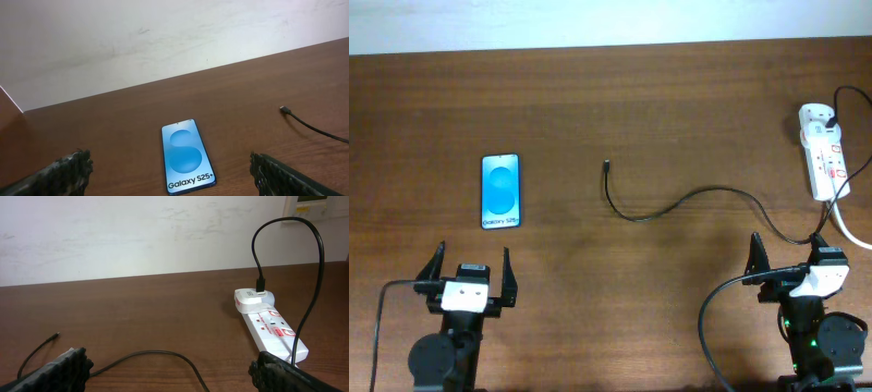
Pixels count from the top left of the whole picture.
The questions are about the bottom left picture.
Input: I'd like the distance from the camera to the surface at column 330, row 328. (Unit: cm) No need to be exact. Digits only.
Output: 33
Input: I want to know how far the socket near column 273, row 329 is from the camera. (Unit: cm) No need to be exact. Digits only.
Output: 31
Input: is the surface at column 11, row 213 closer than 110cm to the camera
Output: Yes.
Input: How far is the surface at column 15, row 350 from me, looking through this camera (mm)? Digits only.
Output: 355
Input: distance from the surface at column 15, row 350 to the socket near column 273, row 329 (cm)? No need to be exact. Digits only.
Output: 50
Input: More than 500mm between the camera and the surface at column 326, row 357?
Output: No.
